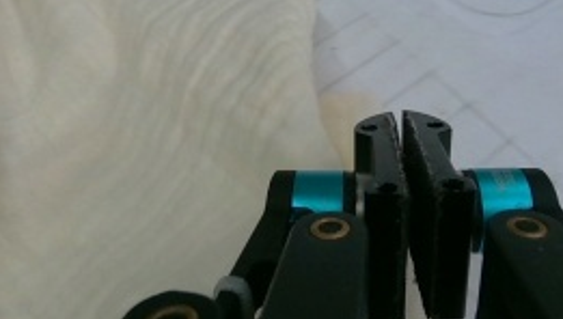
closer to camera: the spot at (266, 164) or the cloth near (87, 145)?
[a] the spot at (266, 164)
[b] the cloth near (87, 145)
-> a
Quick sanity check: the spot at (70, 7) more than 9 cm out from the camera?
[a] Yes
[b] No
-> a
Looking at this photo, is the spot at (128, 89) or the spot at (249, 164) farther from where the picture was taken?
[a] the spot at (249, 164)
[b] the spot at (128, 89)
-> b
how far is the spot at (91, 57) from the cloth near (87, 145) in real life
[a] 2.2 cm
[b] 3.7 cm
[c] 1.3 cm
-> b
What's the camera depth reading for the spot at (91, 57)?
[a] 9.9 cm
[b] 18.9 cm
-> b
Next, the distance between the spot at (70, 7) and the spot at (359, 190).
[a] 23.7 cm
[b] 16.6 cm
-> b
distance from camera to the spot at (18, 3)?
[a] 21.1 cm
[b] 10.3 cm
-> a
